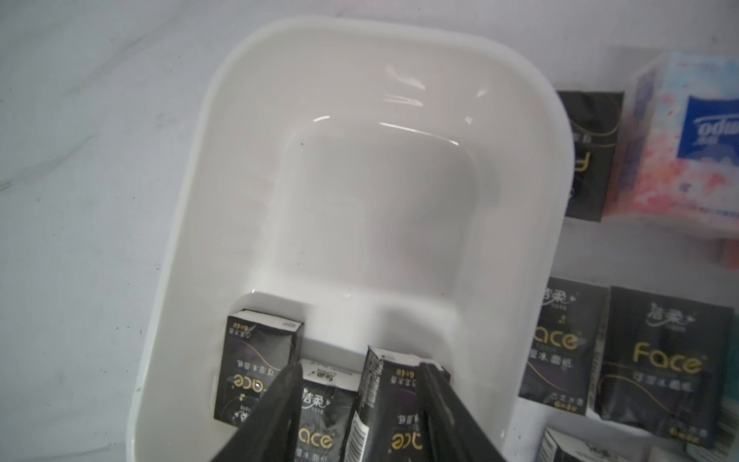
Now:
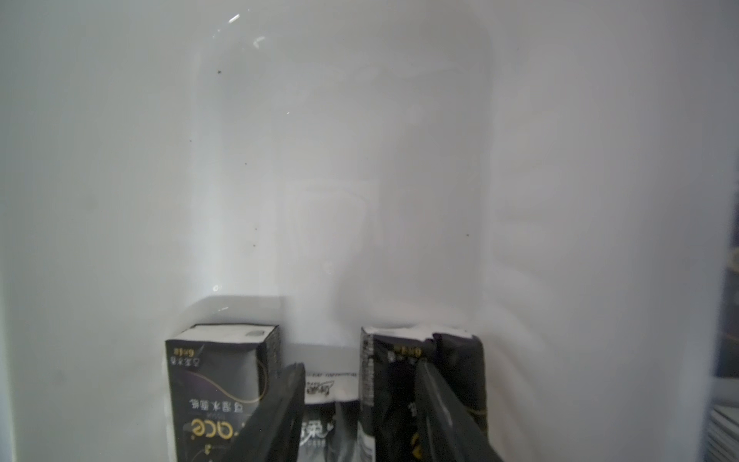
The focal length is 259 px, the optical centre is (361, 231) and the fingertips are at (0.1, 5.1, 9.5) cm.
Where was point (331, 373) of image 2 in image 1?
[335, 367]
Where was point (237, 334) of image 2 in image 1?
[277, 322]
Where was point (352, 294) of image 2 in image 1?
[360, 316]
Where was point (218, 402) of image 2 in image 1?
[257, 366]
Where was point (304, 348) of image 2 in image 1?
[318, 344]
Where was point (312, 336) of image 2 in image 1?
[325, 337]
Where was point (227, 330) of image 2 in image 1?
[269, 318]
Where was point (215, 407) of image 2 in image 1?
[254, 368]
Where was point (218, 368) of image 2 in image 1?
[263, 343]
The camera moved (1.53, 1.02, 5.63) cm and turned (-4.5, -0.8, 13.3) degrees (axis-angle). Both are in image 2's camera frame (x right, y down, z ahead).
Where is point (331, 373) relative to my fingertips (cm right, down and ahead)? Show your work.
In image 1: (335, 367)
Lens distortion: small, but non-square pixels can throw off triangulation
Depth by eye: about 12.2 cm
Right of the camera: about -1.4 cm
Down from the camera: about 6.3 cm
From the fingertips = (right, down, depth) - fingertips = (-1.4, 6.3, 12.2) - (0.1, 5.1, 9.5) = (-1.5, 1.2, 2.7) cm
Between the fingers? no
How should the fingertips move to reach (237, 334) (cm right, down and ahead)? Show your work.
In image 1: (277, 322)
Lens distortion: small
Without the rotation = (277, 322) rotated by (4.5, 0.8, -13.3) degrees = (303, 315)
Shift in x = 303 - 237 = 66 px
Pixels from centre = 303 - 361 = -58 px
Depth = (focal length * move right - pixels from centre * move ahead) / shift = (259 * 1.53 - (-58) * 5.63) / 66 = (396.27 - (-326.54)) / 66 = 722.81 / 66 = 11.0 cm
Right of the camera: about -5.2 cm
Down from the camera: about 4.1 cm
From the fingertips = (right, down, depth) - fingertips = (-5.2, 4.1, 11.0) - (0.1, 5.1, 9.5) = (-5.3, -1.0, 1.5) cm
Between the fingers? no
